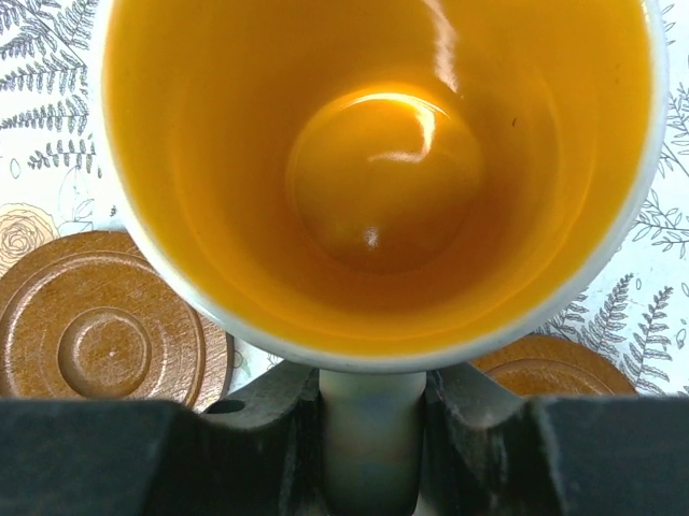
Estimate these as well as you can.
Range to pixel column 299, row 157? Roughly 14.2cm.
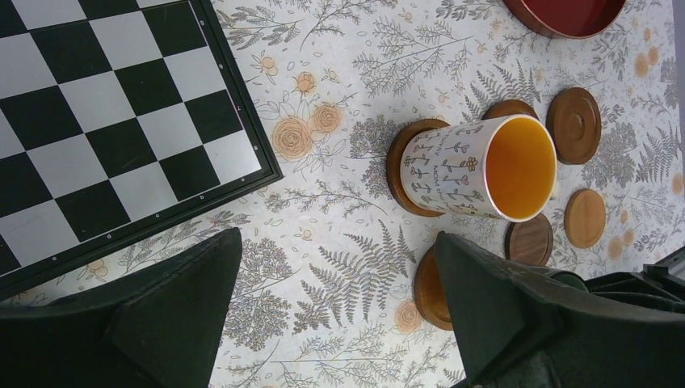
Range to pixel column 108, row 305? Roughly 6.8cm.
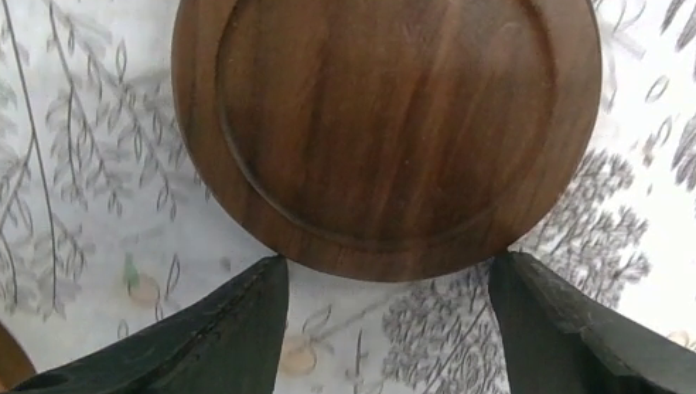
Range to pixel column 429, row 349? Roughly 16.2cm.
